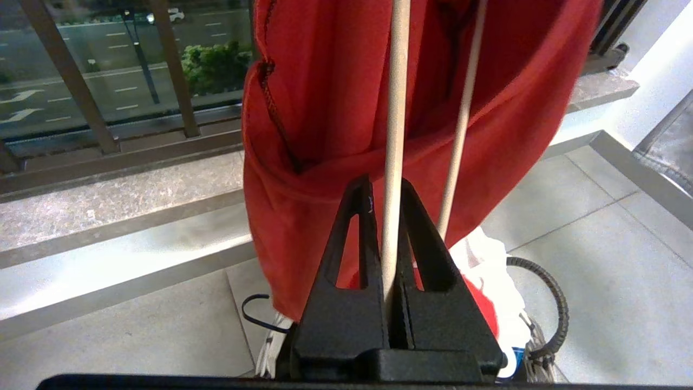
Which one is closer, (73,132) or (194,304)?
(73,132)

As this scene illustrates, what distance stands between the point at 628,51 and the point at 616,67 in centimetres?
5.6

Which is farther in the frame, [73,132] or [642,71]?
[642,71]

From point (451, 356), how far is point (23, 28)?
0.63m

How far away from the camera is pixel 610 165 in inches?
49.26

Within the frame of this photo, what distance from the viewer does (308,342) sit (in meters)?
0.07

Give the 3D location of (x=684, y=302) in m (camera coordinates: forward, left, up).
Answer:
(0.914, -0.892, -0.269)

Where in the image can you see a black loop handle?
[562,307]

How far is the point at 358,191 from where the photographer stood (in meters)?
0.12

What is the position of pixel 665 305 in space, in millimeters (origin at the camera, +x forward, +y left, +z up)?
(902, -831, -272)

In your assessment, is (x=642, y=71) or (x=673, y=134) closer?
(x=673, y=134)

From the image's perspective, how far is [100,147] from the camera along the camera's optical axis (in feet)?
1.88

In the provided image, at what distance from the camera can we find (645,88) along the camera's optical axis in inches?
42.71

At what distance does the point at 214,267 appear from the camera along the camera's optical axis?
31.87 inches

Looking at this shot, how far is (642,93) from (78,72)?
1462mm

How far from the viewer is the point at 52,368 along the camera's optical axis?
664 millimetres

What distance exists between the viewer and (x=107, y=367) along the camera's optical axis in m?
0.68

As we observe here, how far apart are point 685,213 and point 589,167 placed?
29.8cm
